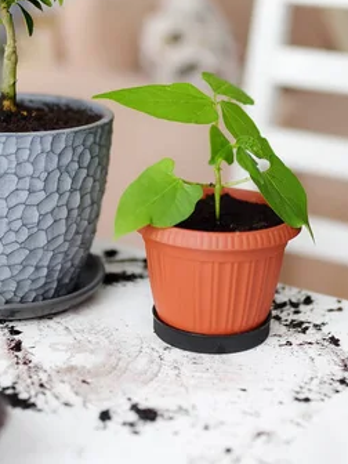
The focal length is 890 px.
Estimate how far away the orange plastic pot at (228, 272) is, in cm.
67.6
